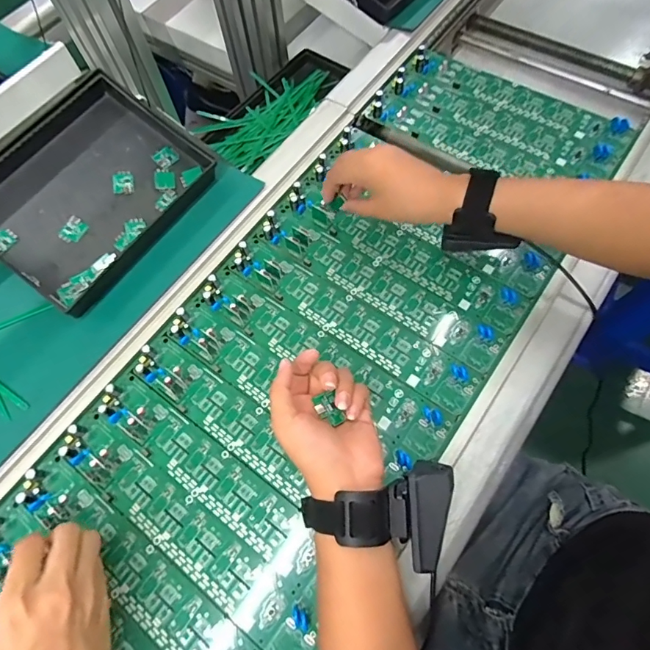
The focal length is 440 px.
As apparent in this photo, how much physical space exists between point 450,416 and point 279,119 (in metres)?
0.504

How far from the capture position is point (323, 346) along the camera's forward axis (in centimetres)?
43.4

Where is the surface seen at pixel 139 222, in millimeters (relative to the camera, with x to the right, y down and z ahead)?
(-201, -111, 475)

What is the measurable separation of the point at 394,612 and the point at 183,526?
186 millimetres

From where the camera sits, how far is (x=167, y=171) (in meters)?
0.500

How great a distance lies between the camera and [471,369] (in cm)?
41.4

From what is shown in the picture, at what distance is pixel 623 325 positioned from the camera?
99.4cm

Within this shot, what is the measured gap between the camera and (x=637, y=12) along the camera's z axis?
0.836m

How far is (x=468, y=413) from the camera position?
0.398m

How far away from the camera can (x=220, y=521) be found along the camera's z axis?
0.371 meters

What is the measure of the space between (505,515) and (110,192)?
1.818 feet

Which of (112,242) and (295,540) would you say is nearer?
(295,540)

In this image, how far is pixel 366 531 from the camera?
0.955 feet

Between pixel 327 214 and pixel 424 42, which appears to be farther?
pixel 424 42

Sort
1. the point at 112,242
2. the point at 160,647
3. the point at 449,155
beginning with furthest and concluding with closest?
the point at 449,155, the point at 112,242, the point at 160,647

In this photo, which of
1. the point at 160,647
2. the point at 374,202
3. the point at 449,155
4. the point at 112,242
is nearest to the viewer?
the point at 160,647

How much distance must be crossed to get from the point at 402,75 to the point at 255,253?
1.010ft

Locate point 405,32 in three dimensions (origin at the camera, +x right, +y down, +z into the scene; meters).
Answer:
(0.107, -0.390, 0.600)

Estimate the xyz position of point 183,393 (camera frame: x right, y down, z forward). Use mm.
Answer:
(-136, 65, 419)

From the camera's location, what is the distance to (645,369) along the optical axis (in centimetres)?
104.2

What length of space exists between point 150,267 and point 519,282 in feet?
1.257

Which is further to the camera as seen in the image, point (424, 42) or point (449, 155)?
point (424, 42)

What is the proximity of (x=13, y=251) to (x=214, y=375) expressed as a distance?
248 mm
